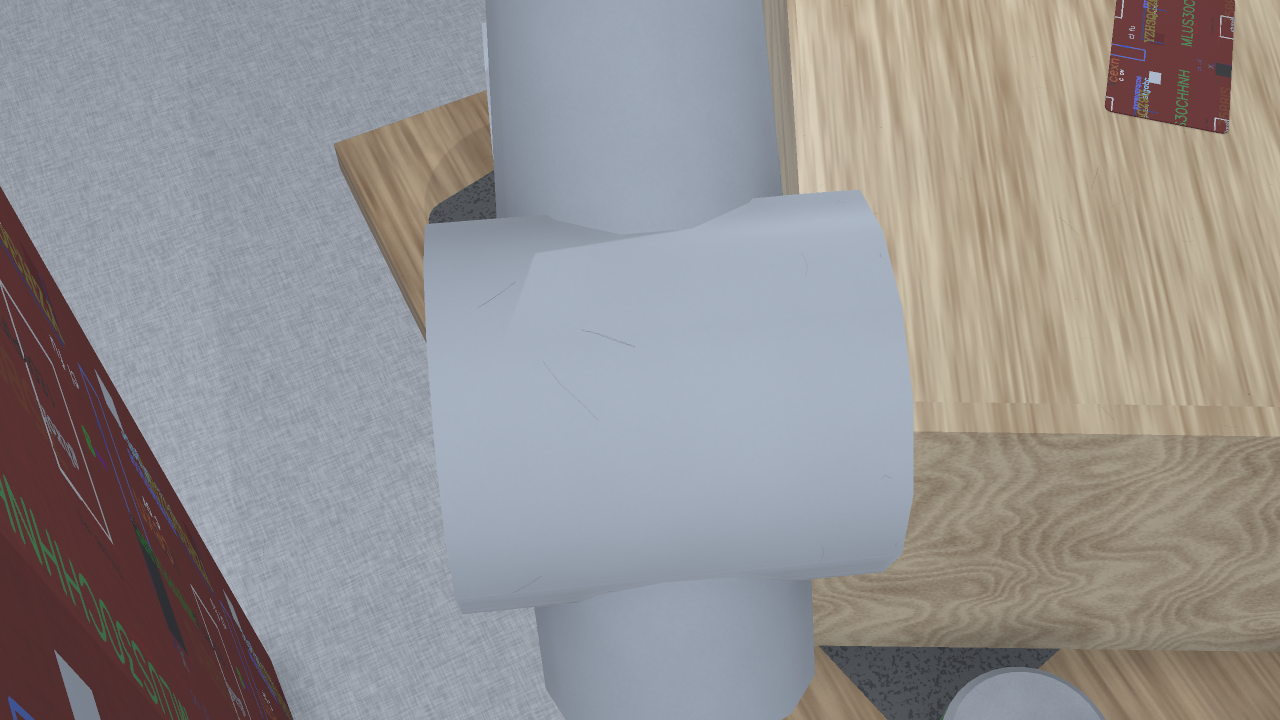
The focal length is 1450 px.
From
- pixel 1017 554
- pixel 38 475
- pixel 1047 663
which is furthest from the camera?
pixel 1047 663

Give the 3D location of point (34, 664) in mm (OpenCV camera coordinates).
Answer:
(-178, 89, 425)

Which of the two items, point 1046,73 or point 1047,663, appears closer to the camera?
point 1046,73

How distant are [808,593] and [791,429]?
0.206ft

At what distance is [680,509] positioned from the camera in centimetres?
27.1

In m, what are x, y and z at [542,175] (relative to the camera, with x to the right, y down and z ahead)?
(-0.020, -0.037, 0.294)

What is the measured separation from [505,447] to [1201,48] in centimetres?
51.3

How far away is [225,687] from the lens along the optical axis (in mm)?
936

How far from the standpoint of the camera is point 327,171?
1.84 metres

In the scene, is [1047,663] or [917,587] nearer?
[917,587]

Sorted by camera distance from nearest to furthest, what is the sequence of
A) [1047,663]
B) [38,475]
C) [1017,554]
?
[38,475], [1017,554], [1047,663]

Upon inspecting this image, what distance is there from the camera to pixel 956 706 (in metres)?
0.70

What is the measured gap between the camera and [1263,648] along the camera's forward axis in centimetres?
74.7

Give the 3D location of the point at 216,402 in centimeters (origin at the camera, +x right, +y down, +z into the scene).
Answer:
(-48.6, 4.9, 166.2)

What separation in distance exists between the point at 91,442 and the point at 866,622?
0.42 meters

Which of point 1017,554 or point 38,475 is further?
point 1017,554

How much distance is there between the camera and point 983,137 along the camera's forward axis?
63.3 centimetres

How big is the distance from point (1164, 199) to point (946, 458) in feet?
0.51

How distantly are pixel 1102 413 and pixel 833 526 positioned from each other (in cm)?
31.5

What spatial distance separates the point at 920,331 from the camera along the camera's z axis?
1.900 feet

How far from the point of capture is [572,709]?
0.32 m

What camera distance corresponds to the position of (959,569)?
665mm

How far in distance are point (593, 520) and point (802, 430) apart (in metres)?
0.04
